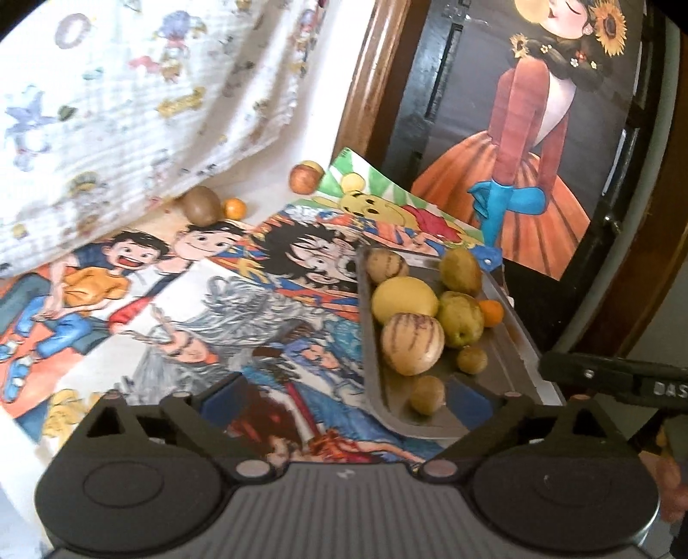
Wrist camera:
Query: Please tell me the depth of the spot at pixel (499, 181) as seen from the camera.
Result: The z-distance from the camera to the spot at pixel (499, 181) is 796 mm.
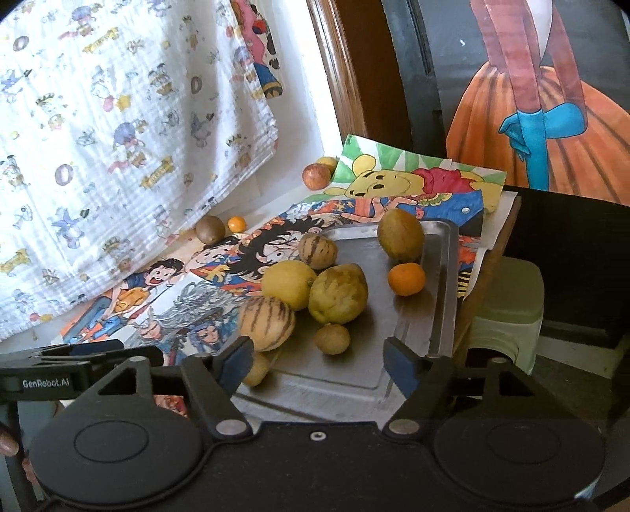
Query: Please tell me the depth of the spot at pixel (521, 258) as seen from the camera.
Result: The z-distance from the camera to the spot at pixel (521, 258) is 737 mm.
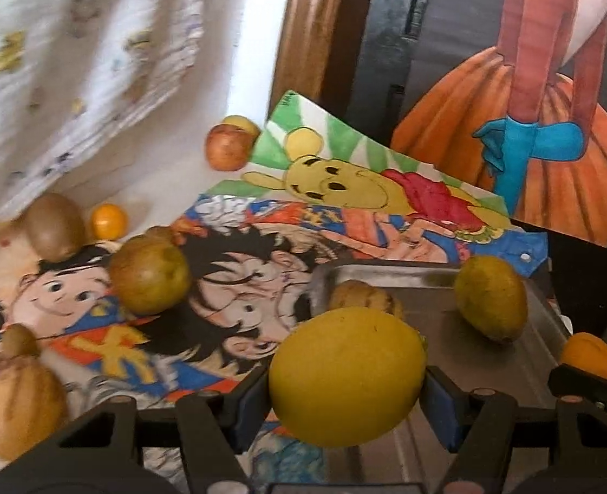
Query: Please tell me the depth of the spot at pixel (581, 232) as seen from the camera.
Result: The z-distance from the camera to the spot at pixel (581, 232) is 767 mm.
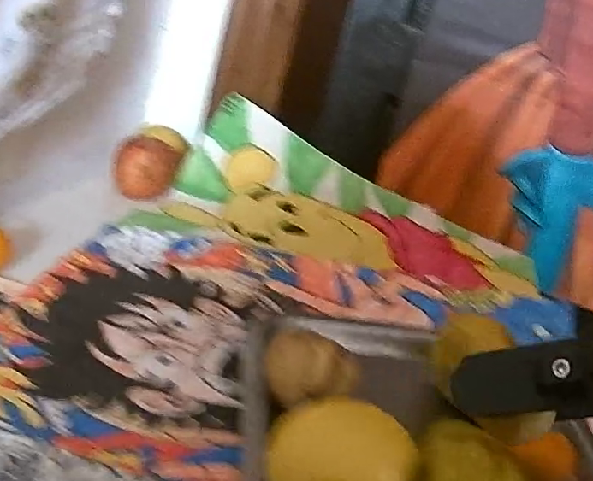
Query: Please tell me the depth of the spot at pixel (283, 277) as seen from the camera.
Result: The z-distance from the camera to the spot at pixel (283, 277) is 455 mm.
